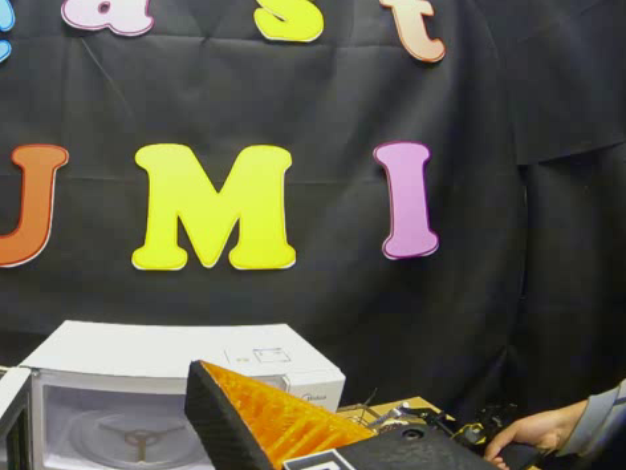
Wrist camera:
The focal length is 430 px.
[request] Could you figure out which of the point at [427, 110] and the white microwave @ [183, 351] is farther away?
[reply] the point at [427, 110]
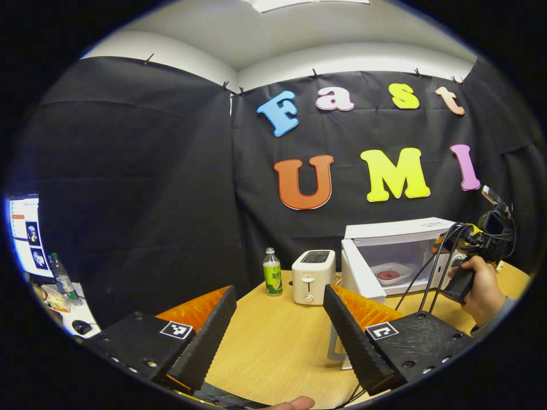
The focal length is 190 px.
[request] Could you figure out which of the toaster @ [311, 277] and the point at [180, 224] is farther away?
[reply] the point at [180, 224]
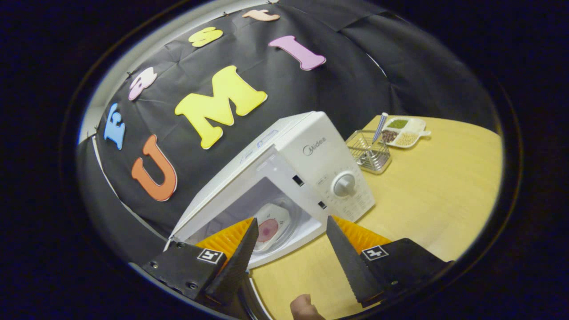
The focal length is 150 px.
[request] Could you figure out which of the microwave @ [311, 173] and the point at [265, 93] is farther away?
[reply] the point at [265, 93]
